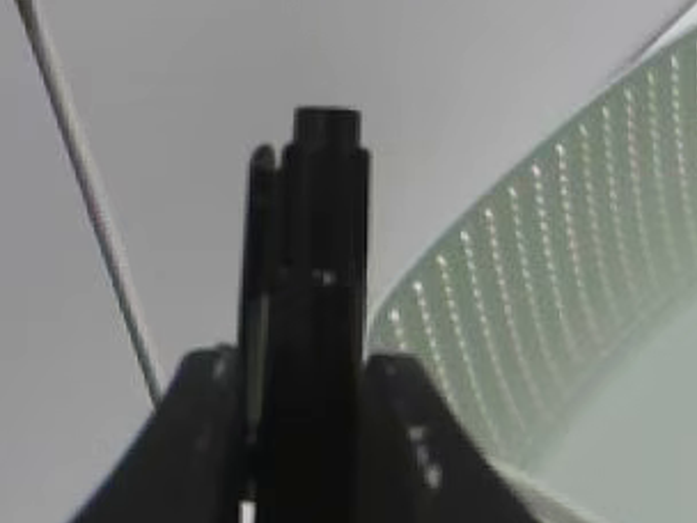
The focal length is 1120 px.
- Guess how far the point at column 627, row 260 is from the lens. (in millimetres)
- 361 mm
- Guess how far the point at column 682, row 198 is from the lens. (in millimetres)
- 373 mm
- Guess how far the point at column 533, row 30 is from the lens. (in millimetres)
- 438 mm
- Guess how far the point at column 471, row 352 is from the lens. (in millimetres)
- 312 mm
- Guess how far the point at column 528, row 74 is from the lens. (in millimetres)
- 445 mm
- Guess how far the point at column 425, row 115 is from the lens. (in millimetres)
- 398 mm
